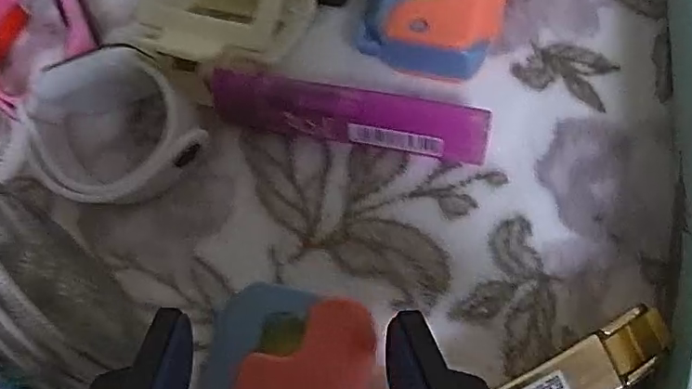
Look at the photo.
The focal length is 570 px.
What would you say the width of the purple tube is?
about 0.016 m
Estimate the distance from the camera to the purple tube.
about 0.166 m
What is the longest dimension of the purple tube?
about 0.080 m
